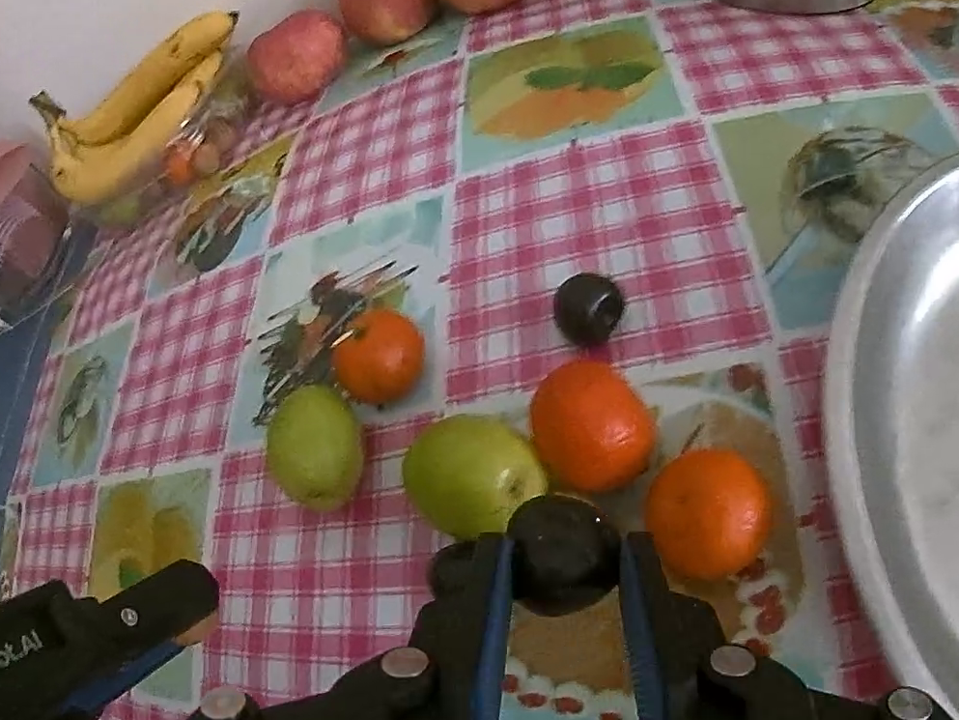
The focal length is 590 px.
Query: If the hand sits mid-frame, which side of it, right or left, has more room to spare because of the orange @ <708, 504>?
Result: Left
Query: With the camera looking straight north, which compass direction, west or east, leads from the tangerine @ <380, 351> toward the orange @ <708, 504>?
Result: East
